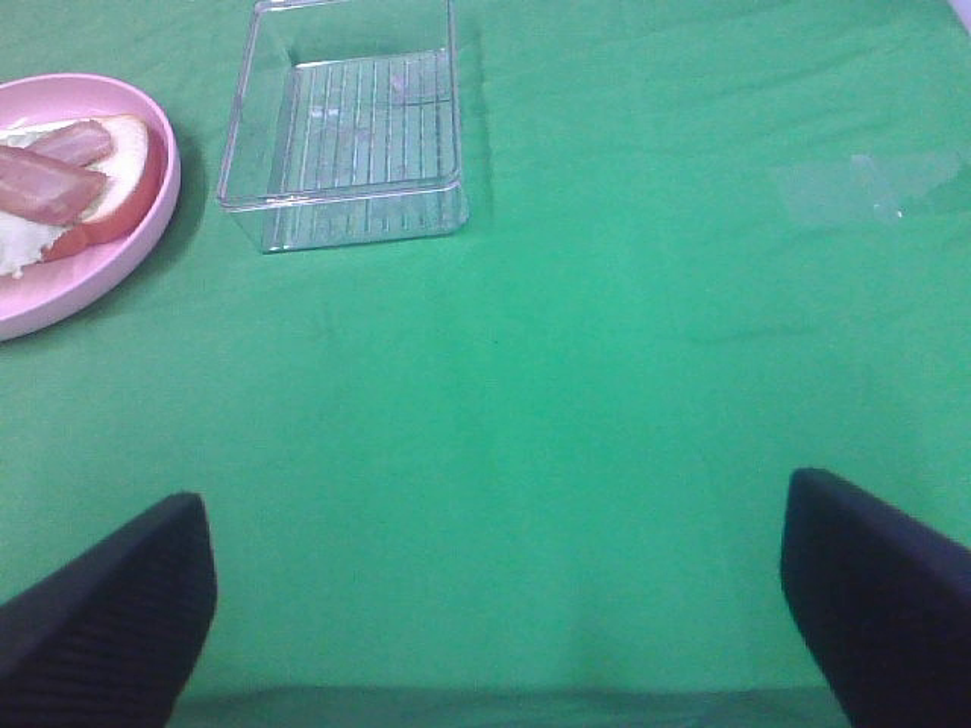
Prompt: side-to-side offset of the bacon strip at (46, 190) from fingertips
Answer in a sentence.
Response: Measured sideways from the fingers, the position of the bacon strip at (46, 190) is 243 millimetres to the left.

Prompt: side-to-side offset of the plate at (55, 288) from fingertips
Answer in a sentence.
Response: Measured sideways from the fingers, the position of the plate is 234 millimetres to the left.

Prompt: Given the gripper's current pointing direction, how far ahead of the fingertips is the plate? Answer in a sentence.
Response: Moving straight along its axis, the tool tip reaches the level of the plate after 313 millimetres.

